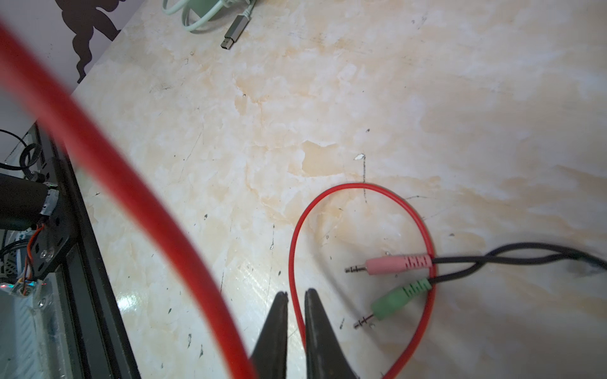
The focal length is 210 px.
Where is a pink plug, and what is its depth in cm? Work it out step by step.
Pixel: (397, 265)
Edges: (348, 267), (431, 261)
Size in pixels = √((431 − 348)² + (267 − 261)²) = 83 px
Real size ≈ 4.7 cm
Distance = focal length × real size ÷ size in pixels = 210 × 4.7 ÷ 83 = 11.9 cm
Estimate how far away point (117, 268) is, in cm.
22.2
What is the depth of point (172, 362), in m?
0.164
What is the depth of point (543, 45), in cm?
13.5
